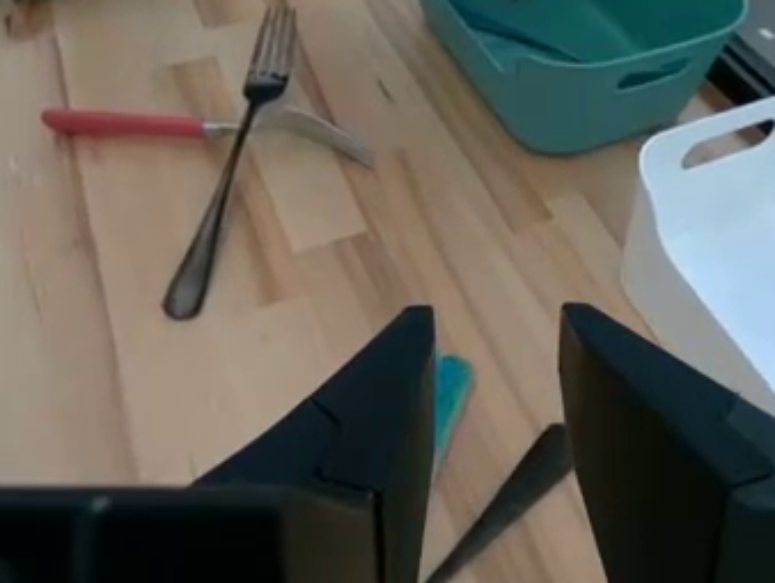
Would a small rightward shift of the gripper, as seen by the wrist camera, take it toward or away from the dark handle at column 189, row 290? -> away from
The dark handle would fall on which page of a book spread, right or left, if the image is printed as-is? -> left
